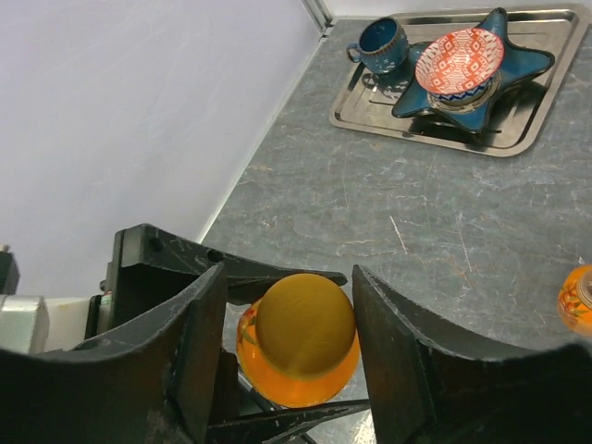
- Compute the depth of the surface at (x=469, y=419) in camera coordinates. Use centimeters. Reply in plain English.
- The depth is 6 cm.
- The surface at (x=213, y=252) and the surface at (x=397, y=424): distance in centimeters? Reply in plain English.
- About 13 cm, straight-line.
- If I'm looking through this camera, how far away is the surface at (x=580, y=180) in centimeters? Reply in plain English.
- Close to 44 cm.
